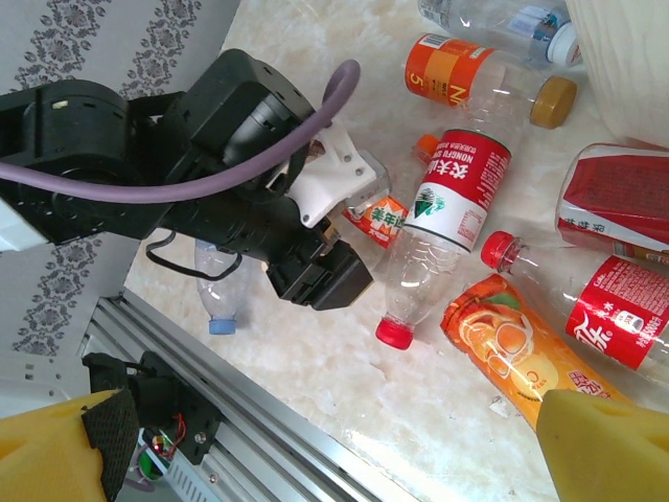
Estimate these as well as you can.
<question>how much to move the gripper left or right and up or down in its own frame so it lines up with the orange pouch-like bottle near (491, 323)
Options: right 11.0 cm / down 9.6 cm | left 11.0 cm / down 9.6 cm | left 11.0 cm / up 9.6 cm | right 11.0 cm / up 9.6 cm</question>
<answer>right 11.0 cm / down 9.6 cm</answer>
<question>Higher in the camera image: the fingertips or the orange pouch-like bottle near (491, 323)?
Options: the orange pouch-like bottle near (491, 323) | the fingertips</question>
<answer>the orange pouch-like bottle near (491, 323)</answer>
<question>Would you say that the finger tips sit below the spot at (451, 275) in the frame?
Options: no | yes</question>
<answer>yes</answer>
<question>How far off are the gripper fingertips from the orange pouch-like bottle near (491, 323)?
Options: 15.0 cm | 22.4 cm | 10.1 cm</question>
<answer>22.4 cm</answer>
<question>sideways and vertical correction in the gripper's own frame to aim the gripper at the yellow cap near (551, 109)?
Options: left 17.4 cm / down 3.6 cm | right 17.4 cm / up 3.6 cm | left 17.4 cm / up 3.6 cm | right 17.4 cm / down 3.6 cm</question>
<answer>right 17.4 cm / up 3.6 cm</answer>
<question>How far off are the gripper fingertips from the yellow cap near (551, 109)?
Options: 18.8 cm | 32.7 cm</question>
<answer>32.7 cm</answer>
